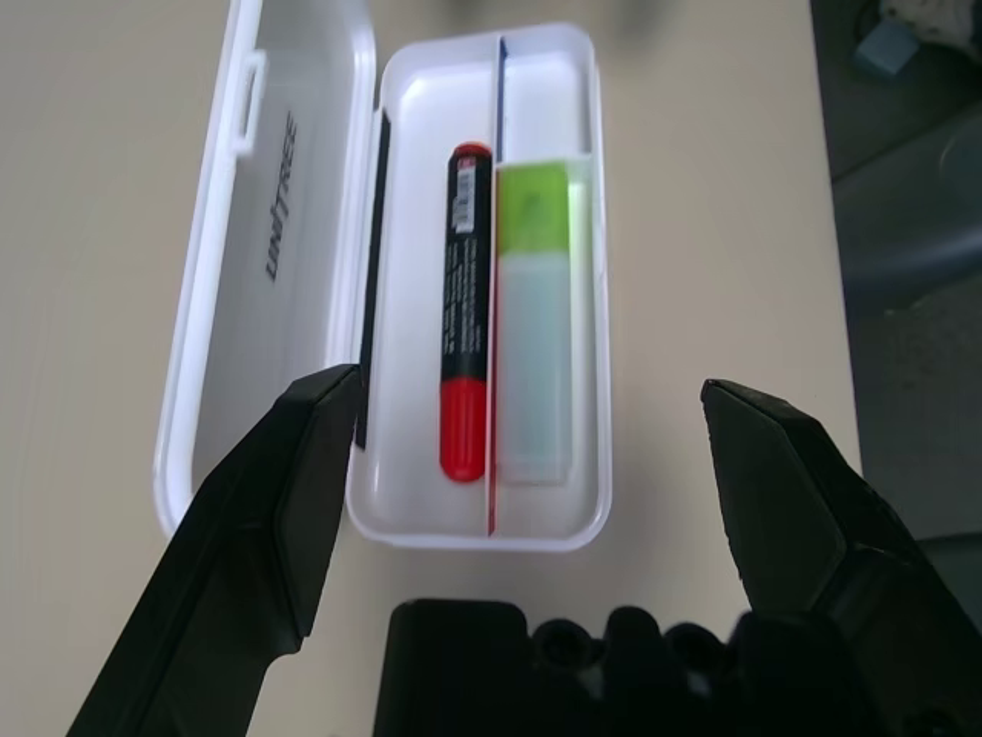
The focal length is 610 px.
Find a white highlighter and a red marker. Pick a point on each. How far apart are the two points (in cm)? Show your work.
White highlighter: pixel (537, 369), depth ≈ 21.1 cm
Red marker: pixel (462, 306), depth ≈ 21.3 cm
Difference in the image plane ≈ 3.4 cm
Depth difference = 21.3 − 21.1 = 0.2 cm
Distance = √(difference in the image plane² + depth difference²) = √(3.4² + 0.2²) = 3.4 cm
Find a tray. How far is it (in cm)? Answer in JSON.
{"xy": [551, 92], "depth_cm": 24.5}
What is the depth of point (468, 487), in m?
0.21
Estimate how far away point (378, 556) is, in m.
0.21
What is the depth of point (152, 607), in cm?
6.7
